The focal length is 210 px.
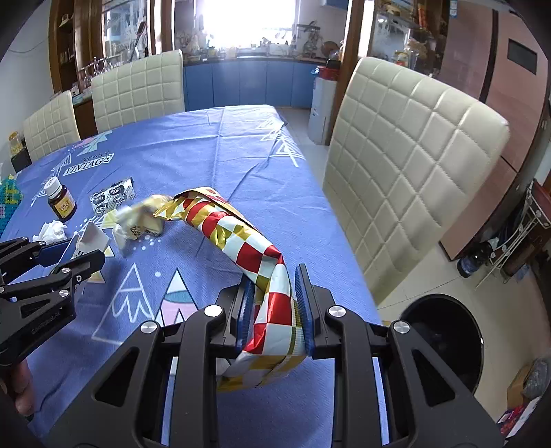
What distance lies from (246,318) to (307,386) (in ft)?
0.34

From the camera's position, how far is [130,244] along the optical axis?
205 millimetres

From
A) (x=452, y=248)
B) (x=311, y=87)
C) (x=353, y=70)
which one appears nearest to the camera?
(x=452, y=248)

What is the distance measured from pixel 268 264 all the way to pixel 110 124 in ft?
2.88

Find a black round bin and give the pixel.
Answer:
(444,337)

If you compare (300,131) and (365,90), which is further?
(300,131)

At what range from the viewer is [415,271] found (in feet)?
3.44

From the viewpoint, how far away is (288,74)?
2428 millimetres

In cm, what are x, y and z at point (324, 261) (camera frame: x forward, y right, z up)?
(20.8, 5.1, -4.0)

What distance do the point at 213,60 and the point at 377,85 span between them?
9.248 ft

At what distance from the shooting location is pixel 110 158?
339 mm

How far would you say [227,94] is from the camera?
2.53 m

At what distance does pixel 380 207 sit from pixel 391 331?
14.77 inches

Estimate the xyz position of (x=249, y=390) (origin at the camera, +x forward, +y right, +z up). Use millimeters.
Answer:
(122, -19, -128)

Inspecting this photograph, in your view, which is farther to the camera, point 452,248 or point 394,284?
point 452,248

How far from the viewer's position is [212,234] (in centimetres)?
11.3

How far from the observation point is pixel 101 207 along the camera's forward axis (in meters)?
0.23

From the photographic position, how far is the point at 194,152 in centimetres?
34.0
